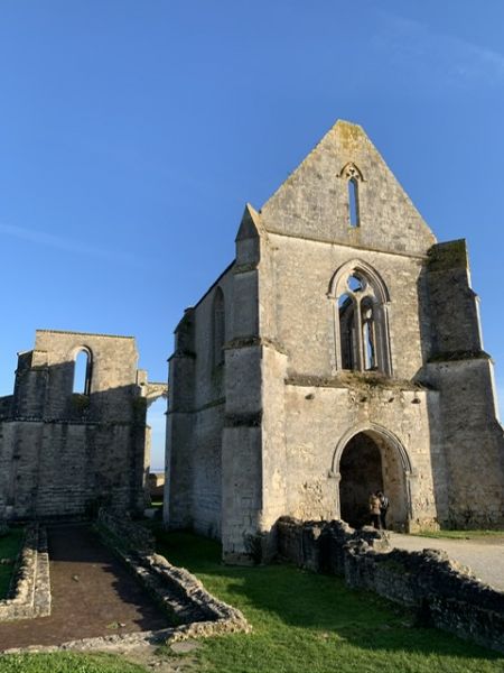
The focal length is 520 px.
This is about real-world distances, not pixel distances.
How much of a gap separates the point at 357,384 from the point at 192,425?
7.82 m

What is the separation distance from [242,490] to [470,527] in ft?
24.9

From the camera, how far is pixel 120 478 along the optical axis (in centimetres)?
2595

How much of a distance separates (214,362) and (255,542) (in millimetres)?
7952

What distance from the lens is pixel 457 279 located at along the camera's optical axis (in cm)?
1769

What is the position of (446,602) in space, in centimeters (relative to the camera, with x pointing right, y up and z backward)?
(270, -370, -720)

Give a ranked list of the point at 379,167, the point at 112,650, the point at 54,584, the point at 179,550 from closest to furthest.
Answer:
1. the point at 112,650
2. the point at 54,584
3. the point at 179,550
4. the point at 379,167

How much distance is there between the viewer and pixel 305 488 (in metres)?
14.6

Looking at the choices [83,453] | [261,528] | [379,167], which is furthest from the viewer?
[83,453]

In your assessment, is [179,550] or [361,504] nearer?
[179,550]

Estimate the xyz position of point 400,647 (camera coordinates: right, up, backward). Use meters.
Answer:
(1.87, -3.93, -6.54)

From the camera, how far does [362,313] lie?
19.7m

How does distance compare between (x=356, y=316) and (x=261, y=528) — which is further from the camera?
(x=356, y=316)

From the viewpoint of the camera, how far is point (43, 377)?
25406 mm

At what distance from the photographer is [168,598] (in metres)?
8.70

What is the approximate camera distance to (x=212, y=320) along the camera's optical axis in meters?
20.3

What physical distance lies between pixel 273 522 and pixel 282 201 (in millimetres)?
9788

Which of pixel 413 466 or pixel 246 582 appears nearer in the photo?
pixel 246 582

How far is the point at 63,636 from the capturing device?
735 centimetres

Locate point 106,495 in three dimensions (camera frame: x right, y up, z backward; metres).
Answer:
(-7.14, -7.80, -25.45)

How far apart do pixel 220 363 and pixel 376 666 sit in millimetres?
13184

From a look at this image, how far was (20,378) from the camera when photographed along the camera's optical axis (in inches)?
1001

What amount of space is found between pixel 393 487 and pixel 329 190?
997 centimetres
